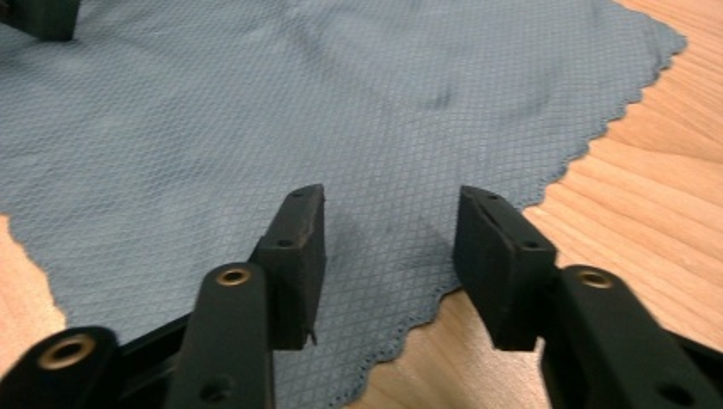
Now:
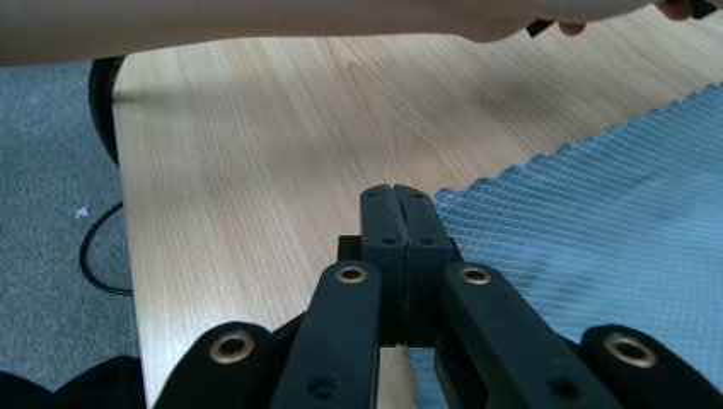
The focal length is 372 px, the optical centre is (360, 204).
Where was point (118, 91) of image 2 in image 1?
out of view
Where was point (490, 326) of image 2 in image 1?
on the gripper
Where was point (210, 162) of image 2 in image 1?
out of view
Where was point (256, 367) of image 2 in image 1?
on the gripper
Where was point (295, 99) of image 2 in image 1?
out of view
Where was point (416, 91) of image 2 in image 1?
out of view
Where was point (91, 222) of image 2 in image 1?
out of view
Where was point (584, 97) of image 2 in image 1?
out of view
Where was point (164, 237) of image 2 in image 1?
out of view
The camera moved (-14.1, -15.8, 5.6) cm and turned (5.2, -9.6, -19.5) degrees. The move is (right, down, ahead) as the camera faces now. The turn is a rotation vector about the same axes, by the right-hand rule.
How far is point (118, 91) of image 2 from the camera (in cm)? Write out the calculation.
Same point in image 1: out of view, so can't triangulate
Depth by eye ≈ 20.9 cm
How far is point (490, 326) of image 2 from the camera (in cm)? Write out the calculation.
Same point in image 1: it moves with the camera, so can't triangulate
Depth by eye ≈ 5.8 cm
